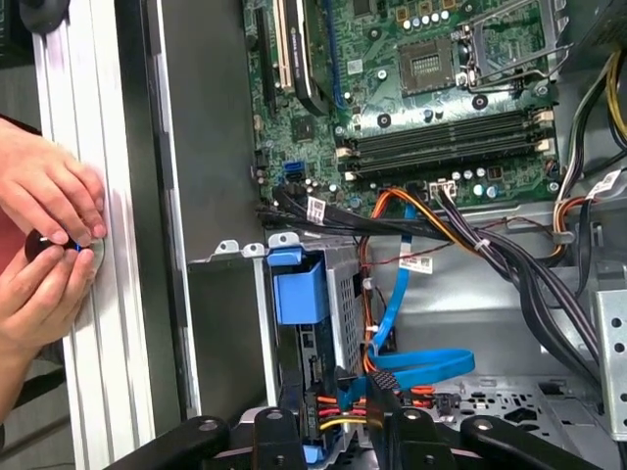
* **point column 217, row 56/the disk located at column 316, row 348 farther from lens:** point column 217, row 56
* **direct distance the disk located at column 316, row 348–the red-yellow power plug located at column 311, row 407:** 1.2 inches
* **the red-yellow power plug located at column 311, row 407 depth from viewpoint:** 7.8 inches
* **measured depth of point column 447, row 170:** 12.1 inches
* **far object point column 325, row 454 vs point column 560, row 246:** point column 560, row 246
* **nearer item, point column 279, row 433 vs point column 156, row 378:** point column 279, row 433
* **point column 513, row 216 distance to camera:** 11.9 inches
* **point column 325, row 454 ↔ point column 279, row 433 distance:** 4.7 inches
